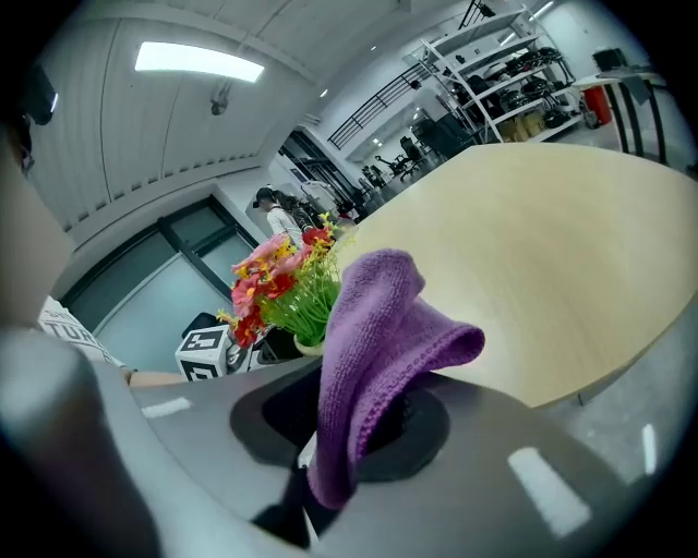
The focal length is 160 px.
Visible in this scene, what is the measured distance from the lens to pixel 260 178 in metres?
2.818

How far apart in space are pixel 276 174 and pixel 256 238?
66.79 inches

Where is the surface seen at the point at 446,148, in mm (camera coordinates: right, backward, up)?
(1197, -1443, 1423)

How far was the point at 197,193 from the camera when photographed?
192.3 cm

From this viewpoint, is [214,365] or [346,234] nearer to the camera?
[214,365]

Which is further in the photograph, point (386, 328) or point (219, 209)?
point (219, 209)

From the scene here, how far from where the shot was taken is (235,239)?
2464 millimetres

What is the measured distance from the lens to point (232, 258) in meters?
2.332

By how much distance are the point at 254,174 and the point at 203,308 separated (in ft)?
8.493

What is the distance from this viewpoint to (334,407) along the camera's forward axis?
6.9cm

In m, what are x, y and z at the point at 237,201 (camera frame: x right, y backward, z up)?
(-1.687, -2.291, 1.161)

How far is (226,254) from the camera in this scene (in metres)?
2.270

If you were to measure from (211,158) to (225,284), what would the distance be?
6.787ft

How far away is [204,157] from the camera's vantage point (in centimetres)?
178.2

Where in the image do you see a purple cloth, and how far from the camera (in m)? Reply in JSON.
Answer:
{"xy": [375, 350], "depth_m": 0.072}

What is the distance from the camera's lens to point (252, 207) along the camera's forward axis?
2196 mm

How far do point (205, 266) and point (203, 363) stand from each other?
250.8cm

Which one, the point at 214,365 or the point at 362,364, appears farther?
the point at 214,365
